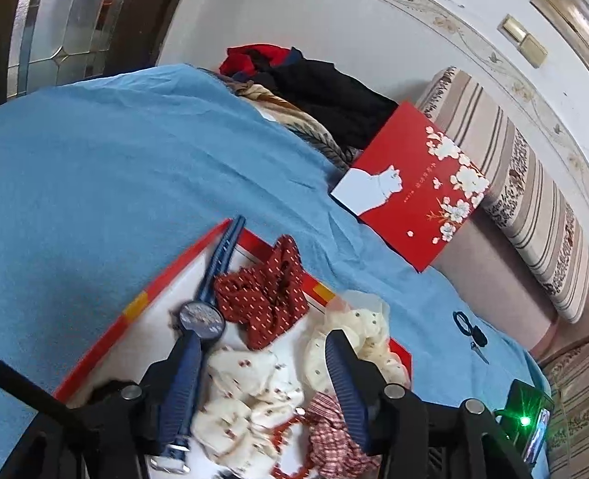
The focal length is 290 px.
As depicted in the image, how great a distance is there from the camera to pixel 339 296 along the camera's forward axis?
27.6cm

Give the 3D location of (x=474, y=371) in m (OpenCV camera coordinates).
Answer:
(0.336, 0.227, 0.400)

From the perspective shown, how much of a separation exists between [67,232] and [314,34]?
0.854 m

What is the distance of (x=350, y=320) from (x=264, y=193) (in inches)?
8.47

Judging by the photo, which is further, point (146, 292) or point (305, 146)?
point (305, 146)

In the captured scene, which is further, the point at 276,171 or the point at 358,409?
the point at 276,171

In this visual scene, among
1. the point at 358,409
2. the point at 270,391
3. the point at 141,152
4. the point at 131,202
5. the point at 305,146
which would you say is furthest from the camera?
the point at 305,146

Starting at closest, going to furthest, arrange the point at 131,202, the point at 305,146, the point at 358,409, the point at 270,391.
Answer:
the point at 358,409, the point at 270,391, the point at 131,202, the point at 305,146

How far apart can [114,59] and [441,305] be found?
1142 millimetres

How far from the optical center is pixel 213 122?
460mm

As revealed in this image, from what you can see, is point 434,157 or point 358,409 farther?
point 434,157

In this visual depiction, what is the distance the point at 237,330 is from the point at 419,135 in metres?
0.447

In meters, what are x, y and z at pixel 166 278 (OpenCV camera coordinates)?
(-0.103, 0.030, 0.212)

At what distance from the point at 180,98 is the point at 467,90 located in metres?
0.621

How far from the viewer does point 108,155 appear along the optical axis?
0.929ft

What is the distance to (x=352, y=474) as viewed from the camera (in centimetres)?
16.0

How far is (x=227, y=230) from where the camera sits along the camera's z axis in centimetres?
27.9

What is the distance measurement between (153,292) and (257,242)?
4.67 inches

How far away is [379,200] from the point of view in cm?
49.4

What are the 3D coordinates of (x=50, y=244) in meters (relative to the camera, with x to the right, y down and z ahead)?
(-0.208, 0.000, 0.178)

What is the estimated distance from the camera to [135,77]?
17.56 inches

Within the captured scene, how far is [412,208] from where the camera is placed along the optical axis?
488 mm

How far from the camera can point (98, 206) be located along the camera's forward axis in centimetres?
23.3
